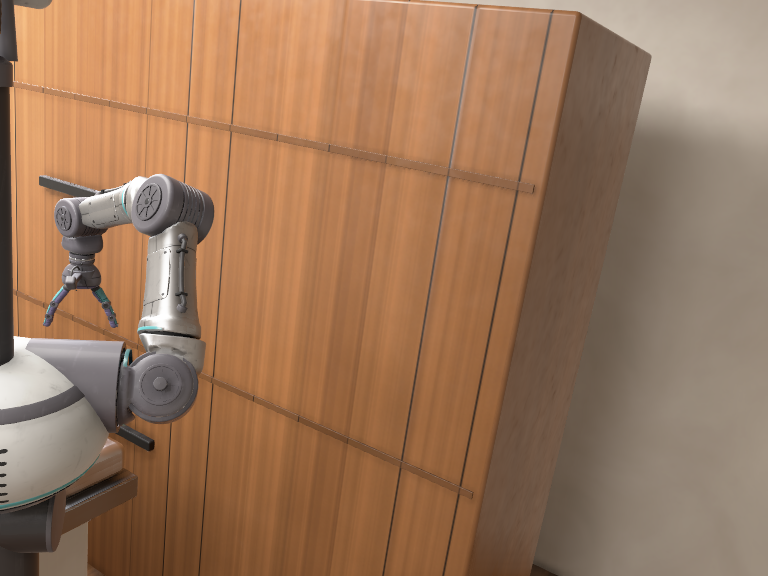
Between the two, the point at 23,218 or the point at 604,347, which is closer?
the point at 23,218

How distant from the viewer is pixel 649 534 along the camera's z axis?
2.26 meters

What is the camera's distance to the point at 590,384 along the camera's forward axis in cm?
227.6

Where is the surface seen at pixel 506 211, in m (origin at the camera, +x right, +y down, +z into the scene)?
(0.224, -0.140, 1.251)

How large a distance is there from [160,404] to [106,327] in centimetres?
123.4

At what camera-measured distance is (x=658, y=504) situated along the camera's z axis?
7.305 feet

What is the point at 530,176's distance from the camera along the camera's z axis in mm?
1216

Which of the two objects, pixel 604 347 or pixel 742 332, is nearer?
pixel 742 332

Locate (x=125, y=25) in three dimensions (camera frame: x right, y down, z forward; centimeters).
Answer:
(-63.6, -64.6, 168.2)

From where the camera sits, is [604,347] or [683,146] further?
[604,347]

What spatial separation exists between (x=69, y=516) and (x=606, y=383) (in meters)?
1.65

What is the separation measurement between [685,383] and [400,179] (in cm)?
128.7

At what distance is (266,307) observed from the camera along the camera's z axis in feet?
5.25

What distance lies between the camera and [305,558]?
1.67m

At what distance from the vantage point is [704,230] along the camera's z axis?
6.614ft

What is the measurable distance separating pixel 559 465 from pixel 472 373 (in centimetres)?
121.4

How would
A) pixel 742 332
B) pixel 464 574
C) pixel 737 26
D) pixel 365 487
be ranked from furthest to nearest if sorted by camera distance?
pixel 742 332
pixel 737 26
pixel 365 487
pixel 464 574

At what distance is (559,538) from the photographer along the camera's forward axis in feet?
7.98

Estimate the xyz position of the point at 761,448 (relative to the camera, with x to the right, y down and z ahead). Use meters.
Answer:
(1.125, 0.478, 2.037)

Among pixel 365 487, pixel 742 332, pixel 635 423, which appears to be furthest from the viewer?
pixel 635 423

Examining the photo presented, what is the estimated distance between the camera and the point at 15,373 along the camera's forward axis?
0.74 meters

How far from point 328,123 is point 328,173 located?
0.337 feet

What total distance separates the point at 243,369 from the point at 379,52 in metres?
0.81
